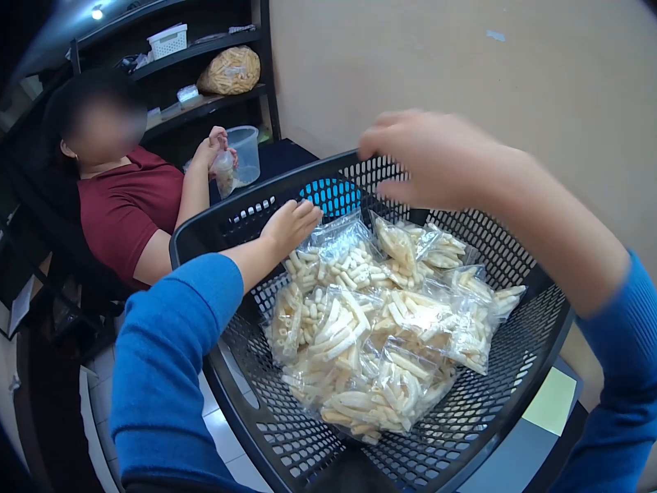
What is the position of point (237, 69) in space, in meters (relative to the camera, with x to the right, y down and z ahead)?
(-0.421, -0.781, 0.866)

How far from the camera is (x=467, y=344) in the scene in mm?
304

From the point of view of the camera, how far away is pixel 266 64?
100.5 centimetres

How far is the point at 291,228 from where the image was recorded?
1.185 ft

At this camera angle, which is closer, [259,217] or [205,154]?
[259,217]

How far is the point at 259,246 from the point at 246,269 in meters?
0.043

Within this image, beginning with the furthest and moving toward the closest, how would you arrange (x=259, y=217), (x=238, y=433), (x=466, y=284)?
(x=466, y=284)
(x=259, y=217)
(x=238, y=433)

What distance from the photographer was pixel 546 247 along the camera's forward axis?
0.335 feet

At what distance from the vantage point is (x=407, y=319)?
35.2 centimetres

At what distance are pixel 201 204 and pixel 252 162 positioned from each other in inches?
23.16

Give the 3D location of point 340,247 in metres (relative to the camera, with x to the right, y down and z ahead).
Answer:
(0.022, 0.002, 0.468)

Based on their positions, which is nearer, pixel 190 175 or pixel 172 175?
pixel 190 175

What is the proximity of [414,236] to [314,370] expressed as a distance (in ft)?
1.083

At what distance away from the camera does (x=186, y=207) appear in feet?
1.481

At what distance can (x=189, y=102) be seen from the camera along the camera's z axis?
0.970 m

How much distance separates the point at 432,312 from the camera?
0.347 m

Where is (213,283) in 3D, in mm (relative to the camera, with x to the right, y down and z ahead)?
(-99, 30, 199)

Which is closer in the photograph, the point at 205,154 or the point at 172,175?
the point at 205,154

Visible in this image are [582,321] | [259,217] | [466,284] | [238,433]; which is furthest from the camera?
[466,284]

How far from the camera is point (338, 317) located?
15.17 inches

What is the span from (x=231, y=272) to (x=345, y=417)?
0.863 ft

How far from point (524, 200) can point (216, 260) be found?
249 mm

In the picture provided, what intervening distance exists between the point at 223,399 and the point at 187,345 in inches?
2.30
